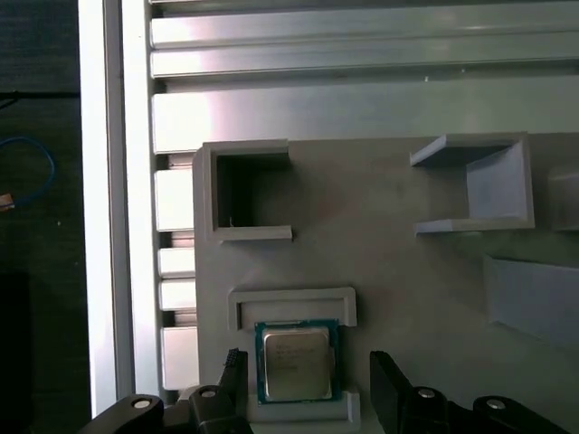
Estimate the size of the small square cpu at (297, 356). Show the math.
Physical span ≈ 3.5 cm
Edges: (296, 322), (299, 402)
Span in pixels = √((299 - 296)² + (402 - 322)²) = 80 px
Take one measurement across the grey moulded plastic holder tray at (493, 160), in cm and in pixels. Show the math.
Physical span ≈ 3.7 cm
Edges: (469, 135), (474, 229)
Span in pixels = √((474 - 469)² + (229 - 135)²) = 94 px
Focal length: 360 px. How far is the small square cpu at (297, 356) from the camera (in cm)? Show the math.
Depth = focal length × physical span / span in pixels = 360 × 3.5 / 80 = 15.8 cm
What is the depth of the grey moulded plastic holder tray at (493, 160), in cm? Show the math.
Depth = focal length × physical span / span in pixels = 360 × 3.7 / 94 = 14.2 cm
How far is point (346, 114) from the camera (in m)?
0.182
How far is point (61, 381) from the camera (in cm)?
100.3
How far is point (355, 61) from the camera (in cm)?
18.4
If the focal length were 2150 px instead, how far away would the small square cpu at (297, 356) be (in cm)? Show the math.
Depth = focal length × physical span / span in pixels = 2150 × 3.5 / 80 = 94.1 cm
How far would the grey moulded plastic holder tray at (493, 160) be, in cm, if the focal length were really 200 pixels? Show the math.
Depth = focal length × physical span / span in pixels = 200 × 3.7 / 94 = 7.9 cm
